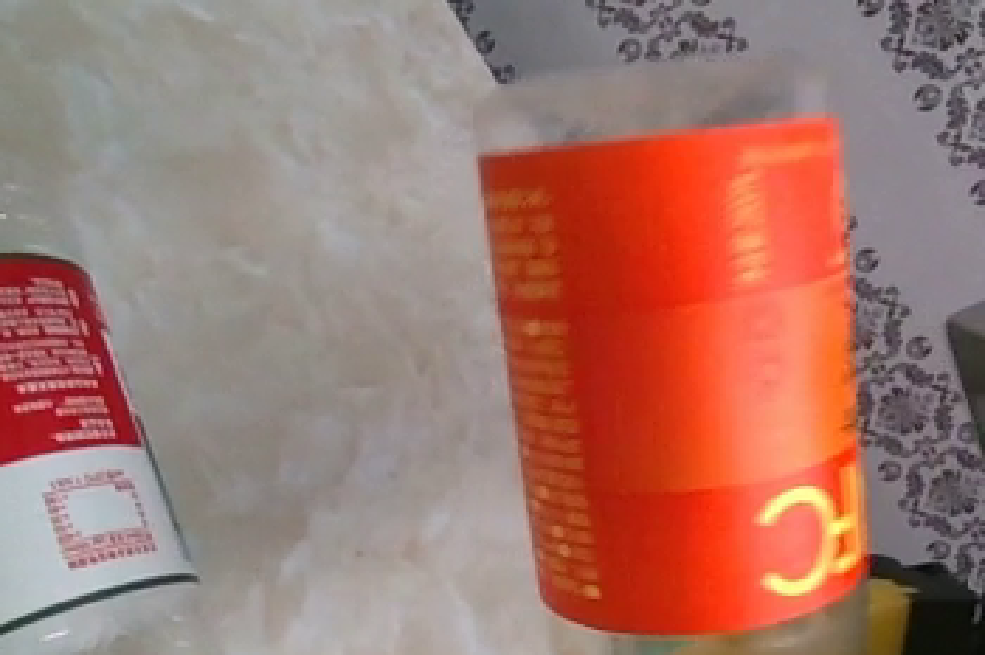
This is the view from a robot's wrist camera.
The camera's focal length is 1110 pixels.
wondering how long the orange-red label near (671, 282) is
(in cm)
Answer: My estimate is 7.3 cm.
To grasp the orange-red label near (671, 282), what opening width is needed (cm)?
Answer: 5.2 cm wide.
